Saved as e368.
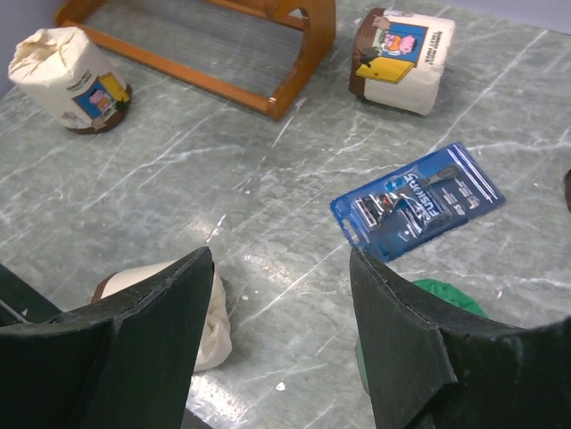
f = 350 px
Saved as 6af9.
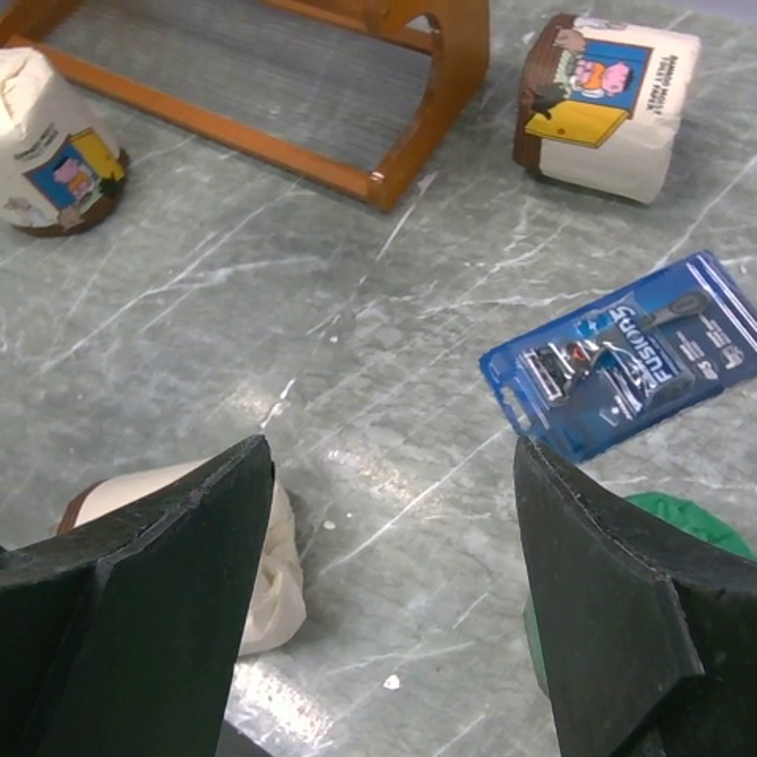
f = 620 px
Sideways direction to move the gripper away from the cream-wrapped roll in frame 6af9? Left
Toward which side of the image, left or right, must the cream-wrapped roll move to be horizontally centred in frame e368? Left
